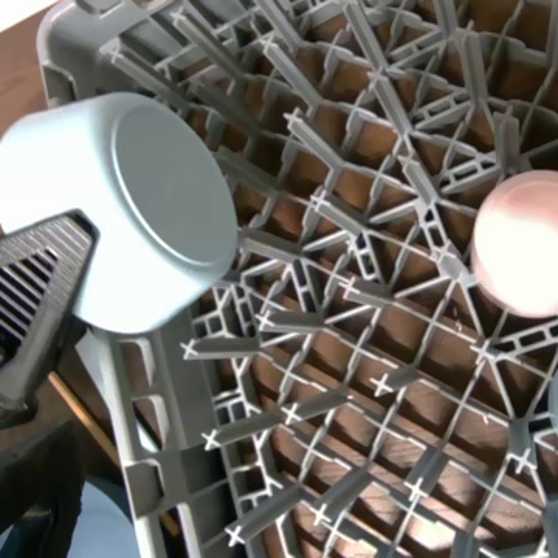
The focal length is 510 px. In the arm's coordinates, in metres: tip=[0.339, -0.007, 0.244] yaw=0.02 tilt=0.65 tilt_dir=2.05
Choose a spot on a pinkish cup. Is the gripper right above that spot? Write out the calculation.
Pinkish cup: pixel (541, 227)
Going straight down, the gripper lands at: (466, 384)
Offset right in the picture ≈ 0.045 m
Offset up in the picture ≈ 0.075 m
Picture right, in the arm's axes = (cos(yaw), sin(yaw)) = (cos(0.02), sin(0.02)) = (1.000, 0.020)
Picture up, in the arm's axes = (-sin(yaw), cos(yaw)) = (-0.020, 1.000)
Move = offset right * picture right + offset up * picture up = 0.045 * (1.000, 0.020) + 0.075 * (-0.020, 1.000) = (0.043, 0.076) m
Goal = tip + move = (0.339, -0.007) + (0.043, 0.076) = (0.382, 0.069) m
Length of the move = sqrt(0.043^2 + 0.076^2) = 0.087 m
Lined up (within 0.02 m)? 0.087 >= 0.02, so no
